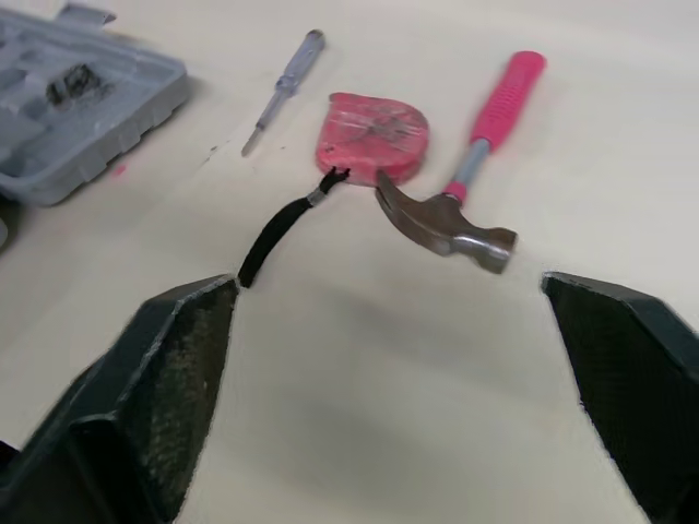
Which sits in front relative to the camera, the surface at (217,370) or the surface at (487,219)?
the surface at (217,370)
Less than 170 millimeters between the lens and the surface at (180,318)? (Y/N)
Y
the surface at (54,123) further from lens than the surface at (497,259)
(Y/N)
Y
I'd like the distance from the camera to the surface at (593,349). No need to be exact.
82 millimeters
How far off is the surface at (267,164) from whoever took this picture? No need to be exact.
227 millimeters
What is the true 3D distance from the surface at (487,219) to the surface at (267,164)? No need to be exact.
116 millimeters
Any idea how far the surface at (180,318) is from the surface at (593,349)? No need to be exact.
76 millimeters
